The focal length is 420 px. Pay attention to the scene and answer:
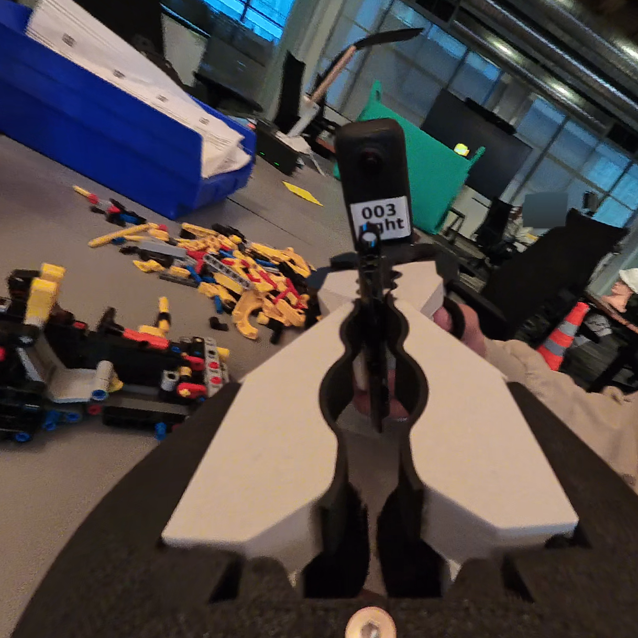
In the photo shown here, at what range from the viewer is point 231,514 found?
6.8 centimetres

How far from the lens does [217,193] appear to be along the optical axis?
54.8cm

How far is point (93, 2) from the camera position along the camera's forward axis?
4.087 ft

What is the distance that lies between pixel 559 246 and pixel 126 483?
144.5cm

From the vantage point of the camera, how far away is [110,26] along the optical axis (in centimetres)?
130.9

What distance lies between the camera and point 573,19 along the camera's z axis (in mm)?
4025

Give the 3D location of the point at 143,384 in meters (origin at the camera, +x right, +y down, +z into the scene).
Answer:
(-0.099, 0.039, 0.261)

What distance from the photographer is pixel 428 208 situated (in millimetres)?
1378

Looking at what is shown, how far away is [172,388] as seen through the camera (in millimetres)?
253

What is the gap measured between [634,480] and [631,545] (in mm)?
371

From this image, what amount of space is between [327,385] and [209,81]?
1.700 metres

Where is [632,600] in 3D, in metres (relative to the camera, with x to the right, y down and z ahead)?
(0.042, 0.038, 0.049)

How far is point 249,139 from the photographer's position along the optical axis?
644 mm

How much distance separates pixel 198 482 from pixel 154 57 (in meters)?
0.867

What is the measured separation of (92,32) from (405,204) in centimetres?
52.2

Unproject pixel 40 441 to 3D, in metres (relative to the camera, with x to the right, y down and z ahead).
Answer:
(-0.129, 0.059, 0.218)

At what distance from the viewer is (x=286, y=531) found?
0.065 metres
